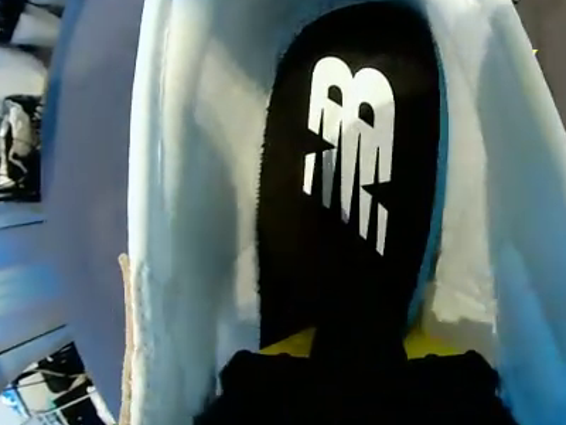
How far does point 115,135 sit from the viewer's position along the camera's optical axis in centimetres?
19.1

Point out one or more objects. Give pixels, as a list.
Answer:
- black insole (353, 152)

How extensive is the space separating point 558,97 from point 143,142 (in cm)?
15.2

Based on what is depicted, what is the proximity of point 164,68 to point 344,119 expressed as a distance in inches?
2.18

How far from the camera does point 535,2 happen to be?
7.7cm

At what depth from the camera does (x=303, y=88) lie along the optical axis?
97 mm

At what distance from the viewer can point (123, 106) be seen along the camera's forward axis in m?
0.186

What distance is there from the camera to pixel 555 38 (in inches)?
2.99

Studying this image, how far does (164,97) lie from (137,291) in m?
0.042

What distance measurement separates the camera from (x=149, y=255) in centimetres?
5.9

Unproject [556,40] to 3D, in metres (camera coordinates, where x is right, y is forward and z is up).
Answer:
(0.119, 0.076, 0.084)

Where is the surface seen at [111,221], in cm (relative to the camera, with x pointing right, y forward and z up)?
(-13.2, 19.9, -0.6)

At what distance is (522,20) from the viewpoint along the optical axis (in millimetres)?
82

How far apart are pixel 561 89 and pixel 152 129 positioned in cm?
15.3

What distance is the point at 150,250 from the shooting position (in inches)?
2.35
